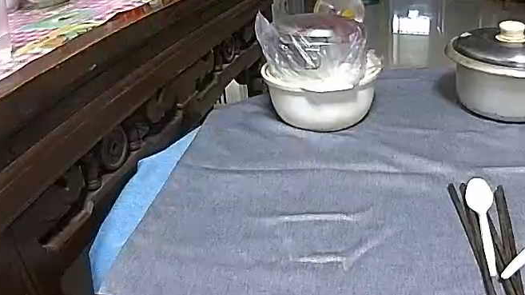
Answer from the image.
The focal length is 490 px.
direction to move the white bowl at column 308, row 109 to reach the metal pot at column 513, row 69, left or right: right
From the camera's view, relative to the plastic bag at column 313, row 51, the metal pot at column 513, row 69 is on the right.
Vertical direction in the photo, the plastic bag at column 313, row 51 to the white bowl at column 308, row 109: down.
